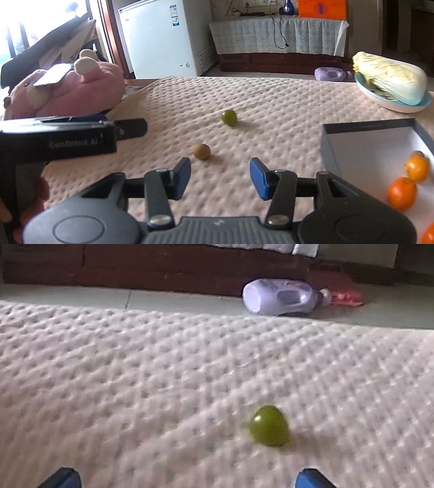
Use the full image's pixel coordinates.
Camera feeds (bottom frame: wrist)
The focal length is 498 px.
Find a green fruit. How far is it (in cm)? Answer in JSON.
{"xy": [270, 426], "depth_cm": 33.2}
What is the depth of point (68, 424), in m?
0.339
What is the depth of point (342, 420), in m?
0.371
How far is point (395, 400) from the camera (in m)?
0.401
